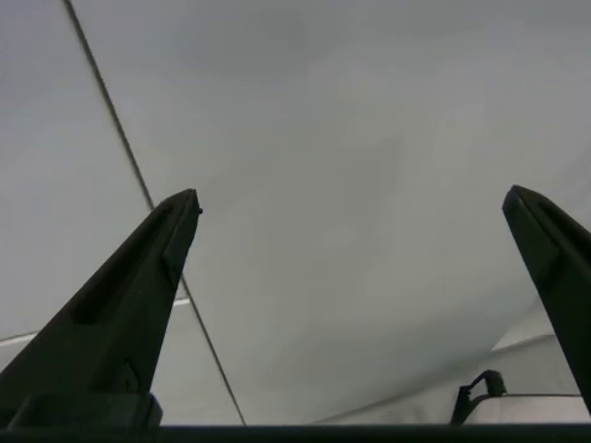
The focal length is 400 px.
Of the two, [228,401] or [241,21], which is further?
[228,401]

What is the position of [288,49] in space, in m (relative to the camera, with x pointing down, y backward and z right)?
(-0.072, -0.169, -0.003)

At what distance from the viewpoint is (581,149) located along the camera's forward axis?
268mm

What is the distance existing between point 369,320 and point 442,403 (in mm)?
450

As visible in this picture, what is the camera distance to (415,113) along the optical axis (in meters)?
0.210

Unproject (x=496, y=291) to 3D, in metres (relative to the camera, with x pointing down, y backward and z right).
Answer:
(0.076, -0.421, 0.220)

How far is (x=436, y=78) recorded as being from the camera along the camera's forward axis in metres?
0.195

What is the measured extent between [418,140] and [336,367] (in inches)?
12.85

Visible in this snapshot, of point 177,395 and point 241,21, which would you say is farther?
point 177,395

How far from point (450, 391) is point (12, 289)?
71.7cm

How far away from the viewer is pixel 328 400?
0.556 m

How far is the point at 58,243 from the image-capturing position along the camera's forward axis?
228 millimetres

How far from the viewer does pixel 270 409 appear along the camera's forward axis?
519 mm

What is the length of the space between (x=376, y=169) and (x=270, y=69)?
9.0 cm

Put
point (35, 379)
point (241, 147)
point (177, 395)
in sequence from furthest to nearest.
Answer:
point (177, 395) → point (241, 147) → point (35, 379)

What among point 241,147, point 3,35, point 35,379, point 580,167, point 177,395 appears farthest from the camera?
point 177,395

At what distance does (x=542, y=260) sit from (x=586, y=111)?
20.1 centimetres

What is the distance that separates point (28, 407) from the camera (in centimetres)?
6.4

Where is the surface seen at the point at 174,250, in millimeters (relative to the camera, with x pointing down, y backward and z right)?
(8, -107, -32)

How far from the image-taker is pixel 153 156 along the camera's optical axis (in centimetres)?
19.6

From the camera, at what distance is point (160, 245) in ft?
0.331

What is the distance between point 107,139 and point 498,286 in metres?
0.387
